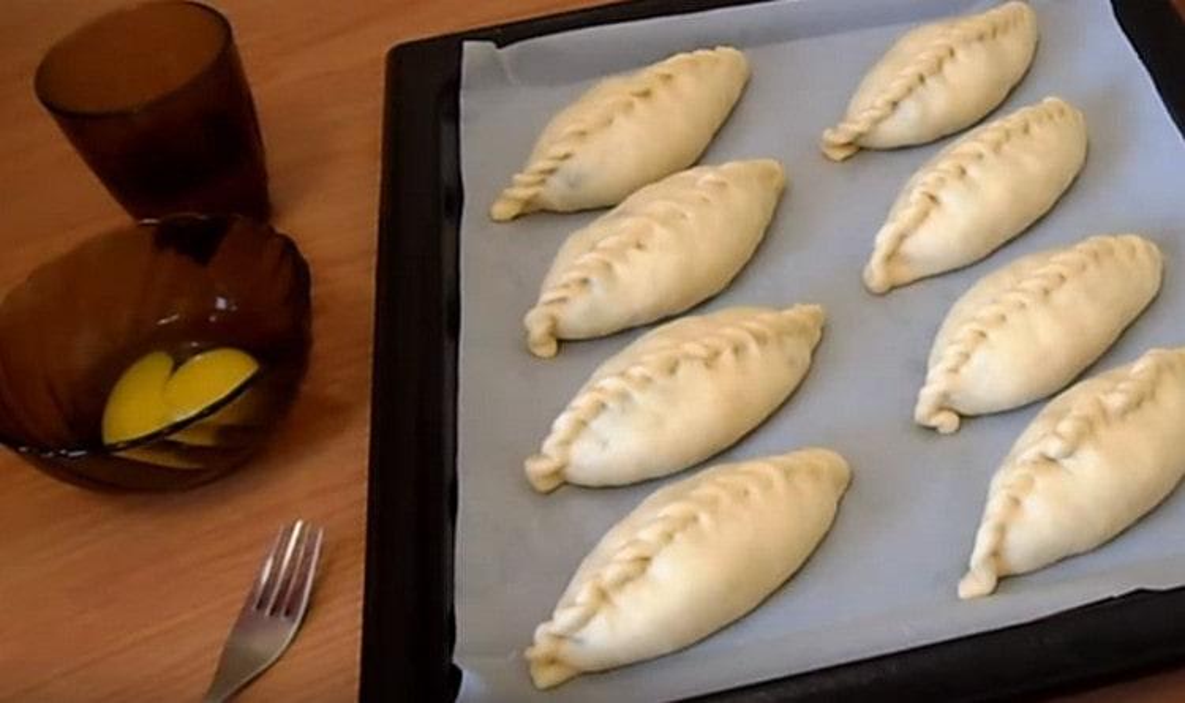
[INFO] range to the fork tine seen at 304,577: 36 inches
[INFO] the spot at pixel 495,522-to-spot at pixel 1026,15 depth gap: 7 inches
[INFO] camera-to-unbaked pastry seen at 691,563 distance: 34 inches
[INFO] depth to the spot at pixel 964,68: 42 inches
